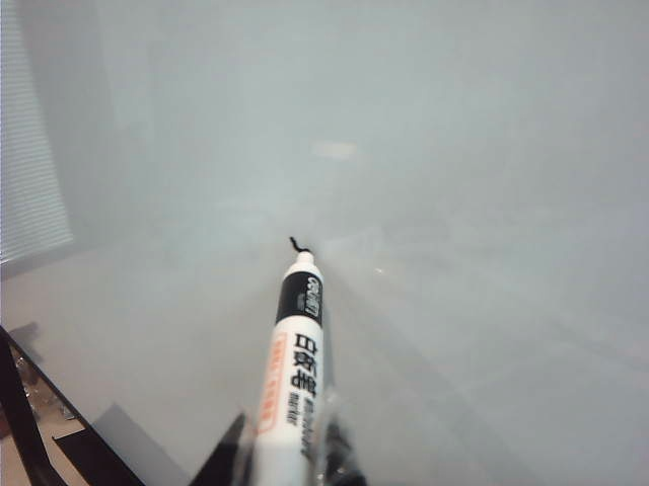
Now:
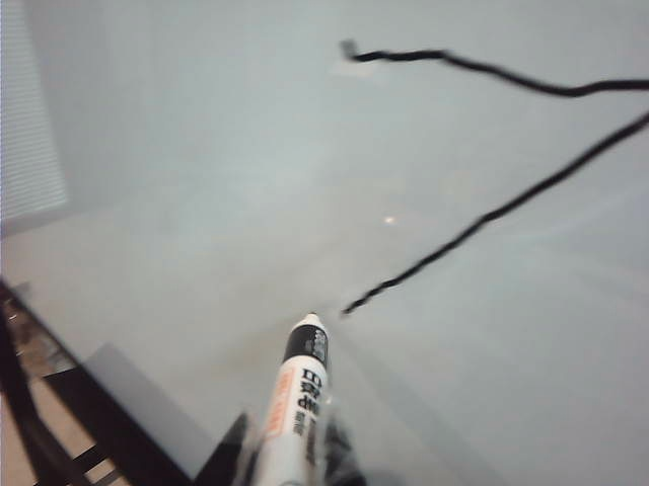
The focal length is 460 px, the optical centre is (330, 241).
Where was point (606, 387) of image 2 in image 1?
out of view
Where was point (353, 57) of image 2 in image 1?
[296, 245]
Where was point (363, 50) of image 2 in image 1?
[303, 242]
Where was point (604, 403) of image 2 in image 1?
out of view
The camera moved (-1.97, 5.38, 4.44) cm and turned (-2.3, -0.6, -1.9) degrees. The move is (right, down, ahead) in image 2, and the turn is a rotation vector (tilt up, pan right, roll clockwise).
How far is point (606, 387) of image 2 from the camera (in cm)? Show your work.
In image 1: out of view, so can't triangulate
Depth: about 13.0 cm
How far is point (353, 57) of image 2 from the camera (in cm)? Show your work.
In image 1: (296, 245)
Lens distortion: small
With the camera's turn undone = (296, 245) rotated by (2.3, 0.6, 1.9) degrees = (301, 225)
Disparity in y = 225 - 57 = 168 px
Pixels from centre = 225 - 241 = -16 px
Depth = (focal length * move down - pixels from centre * move ahead) / disparity = (460 * 5.38 - (-16) * 4.44) / 168 = (2474.8 - (-71.04)) / 168 = 2545.84 / 168 = 15.2 cm
